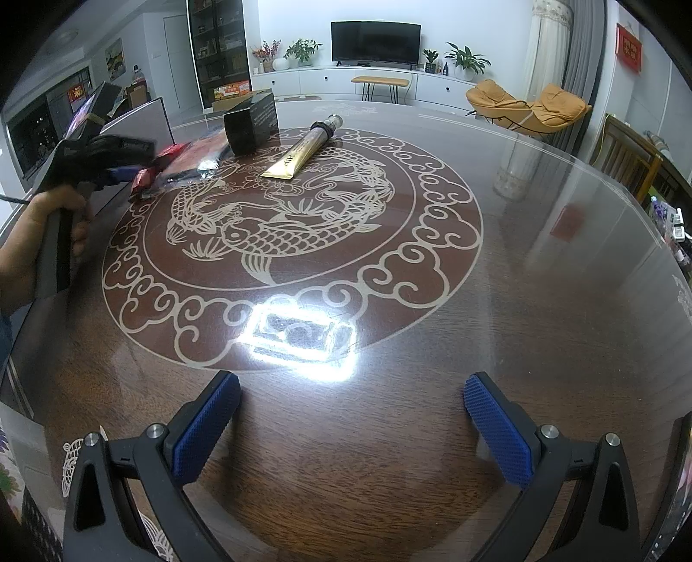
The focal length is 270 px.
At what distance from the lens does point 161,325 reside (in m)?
0.123

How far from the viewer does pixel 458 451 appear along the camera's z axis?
88 mm

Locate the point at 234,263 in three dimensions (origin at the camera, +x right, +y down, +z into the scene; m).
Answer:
(-0.069, -0.020, 0.148)

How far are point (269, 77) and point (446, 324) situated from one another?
9.078 ft

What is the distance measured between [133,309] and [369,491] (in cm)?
16.6

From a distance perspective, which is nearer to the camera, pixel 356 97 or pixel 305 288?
pixel 305 288

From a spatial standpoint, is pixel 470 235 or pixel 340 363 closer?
pixel 340 363

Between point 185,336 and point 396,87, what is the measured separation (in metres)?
2.461

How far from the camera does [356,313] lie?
12.7 cm

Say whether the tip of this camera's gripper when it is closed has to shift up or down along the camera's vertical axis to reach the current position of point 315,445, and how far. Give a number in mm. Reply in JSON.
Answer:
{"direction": "down", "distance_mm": 21}

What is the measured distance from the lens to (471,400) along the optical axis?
93mm

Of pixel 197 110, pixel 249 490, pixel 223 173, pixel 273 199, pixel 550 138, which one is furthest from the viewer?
pixel 197 110

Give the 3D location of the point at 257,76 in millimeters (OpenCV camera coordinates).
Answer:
(-874, -2097, 1768)

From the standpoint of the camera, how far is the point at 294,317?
12.6 centimetres

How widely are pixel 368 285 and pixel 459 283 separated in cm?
5.0

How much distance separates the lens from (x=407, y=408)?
100 millimetres

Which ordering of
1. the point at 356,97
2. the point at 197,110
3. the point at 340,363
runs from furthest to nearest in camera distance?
the point at 197,110 > the point at 356,97 > the point at 340,363

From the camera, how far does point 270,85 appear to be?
1.845 metres

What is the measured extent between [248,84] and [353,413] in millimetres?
2932

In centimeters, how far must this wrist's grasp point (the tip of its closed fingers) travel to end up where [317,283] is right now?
4.8

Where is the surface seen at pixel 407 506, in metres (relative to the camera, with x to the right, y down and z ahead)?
(0.022, 0.079, 0.076)

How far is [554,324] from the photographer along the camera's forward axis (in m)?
0.120

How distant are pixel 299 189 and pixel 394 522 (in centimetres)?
21.4

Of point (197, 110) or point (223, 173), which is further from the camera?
point (197, 110)

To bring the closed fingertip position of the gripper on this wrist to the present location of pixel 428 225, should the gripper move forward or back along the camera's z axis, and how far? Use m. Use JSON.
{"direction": "forward", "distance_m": 0.037}

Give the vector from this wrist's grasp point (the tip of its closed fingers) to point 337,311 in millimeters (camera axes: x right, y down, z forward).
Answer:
(-7, -30, -1)

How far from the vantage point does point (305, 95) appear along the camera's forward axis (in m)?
1.918
